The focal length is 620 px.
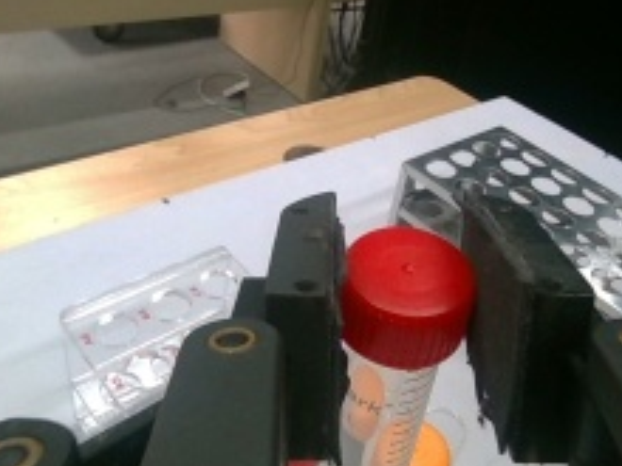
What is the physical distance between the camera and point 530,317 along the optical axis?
77mm

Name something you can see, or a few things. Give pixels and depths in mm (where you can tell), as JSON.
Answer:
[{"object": "red-capped tube", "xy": [405, 309], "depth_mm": 88}, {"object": "orange-capped tube", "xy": [422, 458]}]

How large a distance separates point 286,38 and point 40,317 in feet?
5.960

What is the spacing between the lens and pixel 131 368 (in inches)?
9.09

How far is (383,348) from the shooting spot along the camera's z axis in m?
0.091

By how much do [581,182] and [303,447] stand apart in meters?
0.345

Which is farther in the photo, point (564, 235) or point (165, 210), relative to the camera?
point (165, 210)

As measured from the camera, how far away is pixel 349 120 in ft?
1.971

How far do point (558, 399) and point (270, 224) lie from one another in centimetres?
35.0

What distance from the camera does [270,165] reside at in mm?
519

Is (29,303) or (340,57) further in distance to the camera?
(340,57)

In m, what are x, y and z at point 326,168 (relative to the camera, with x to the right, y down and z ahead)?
(0.013, -0.052, 0.490)

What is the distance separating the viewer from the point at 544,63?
3.990 feet

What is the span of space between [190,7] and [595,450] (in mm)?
1773

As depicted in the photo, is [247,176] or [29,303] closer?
[29,303]

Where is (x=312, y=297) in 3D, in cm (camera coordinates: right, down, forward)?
(0.0, 0.8, 7.6)

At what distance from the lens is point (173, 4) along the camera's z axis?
1.649 meters

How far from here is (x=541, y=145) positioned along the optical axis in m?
0.569
